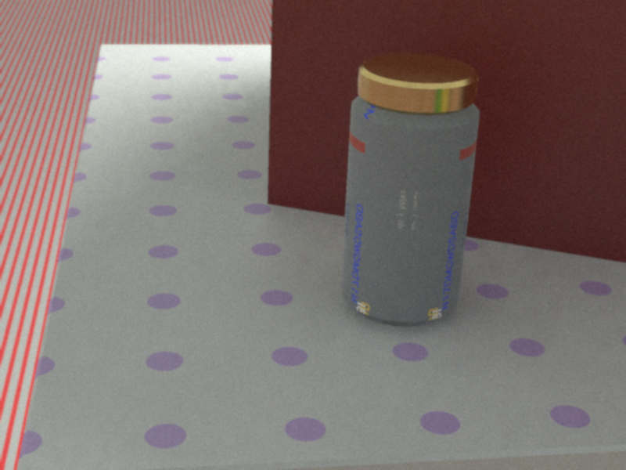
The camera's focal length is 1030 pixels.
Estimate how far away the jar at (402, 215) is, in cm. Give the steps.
Physical size ~ 13.4 cm
Opposite edges: (391, 324), (421, 53)
Size in the image = sqrt((421 - 391)**2 + (324 - 53)**2) = 273 px
Depth = focal length * physical size / size in the image = 1030 * 13.4 / 273 = 50.6 cm
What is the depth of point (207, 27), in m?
3.65
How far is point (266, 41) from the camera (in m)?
3.51
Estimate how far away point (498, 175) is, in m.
0.60
